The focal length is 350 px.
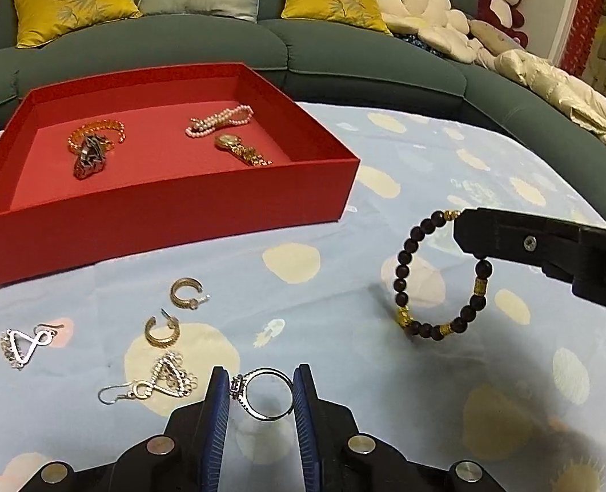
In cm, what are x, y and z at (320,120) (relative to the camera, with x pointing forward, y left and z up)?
(38.4, -2.2, 14.3)

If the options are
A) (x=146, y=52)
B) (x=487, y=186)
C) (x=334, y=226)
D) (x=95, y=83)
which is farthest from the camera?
(x=146, y=52)

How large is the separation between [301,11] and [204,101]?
999 millimetres

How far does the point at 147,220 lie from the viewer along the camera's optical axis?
0.583 ft

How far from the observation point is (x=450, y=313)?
8.10 inches

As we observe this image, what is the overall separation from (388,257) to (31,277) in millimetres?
225

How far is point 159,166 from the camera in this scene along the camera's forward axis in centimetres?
26.4

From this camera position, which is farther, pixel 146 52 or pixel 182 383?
pixel 146 52

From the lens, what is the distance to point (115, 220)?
167 millimetres

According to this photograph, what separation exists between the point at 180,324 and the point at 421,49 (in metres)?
1.323

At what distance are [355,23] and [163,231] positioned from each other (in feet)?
4.222

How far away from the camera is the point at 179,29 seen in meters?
0.792

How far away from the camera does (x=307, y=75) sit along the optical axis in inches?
35.11

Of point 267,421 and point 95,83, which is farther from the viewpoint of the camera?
point 95,83

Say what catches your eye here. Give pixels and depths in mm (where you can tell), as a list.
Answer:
- red tray (171,209): 180 mm
- ring (265,395)

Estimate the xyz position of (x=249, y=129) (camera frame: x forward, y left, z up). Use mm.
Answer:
(334, 50, 116)

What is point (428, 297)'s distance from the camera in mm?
212

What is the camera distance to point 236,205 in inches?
7.88
